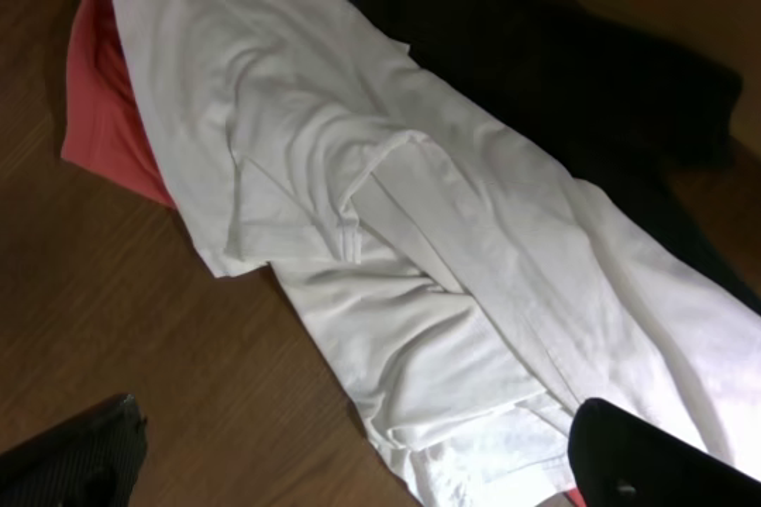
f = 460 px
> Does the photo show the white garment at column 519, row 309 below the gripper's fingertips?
No.
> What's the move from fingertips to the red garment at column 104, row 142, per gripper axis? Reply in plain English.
Travel 16.1 centimeters to the left, 1.5 centimeters up and 21.7 centimeters forward.
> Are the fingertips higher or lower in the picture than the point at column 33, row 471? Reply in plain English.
In the picture, the fingertips appear higher than the point at column 33, row 471.
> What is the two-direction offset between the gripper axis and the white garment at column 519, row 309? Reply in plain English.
In the gripper's own frame, pointing the fingers straight at the white garment at column 519, row 309 calls for a shift of 9.9 centimeters to the right and 7.7 centimeters down.
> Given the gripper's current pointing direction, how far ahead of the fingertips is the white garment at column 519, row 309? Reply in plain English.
Something like 16.9 centimeters.
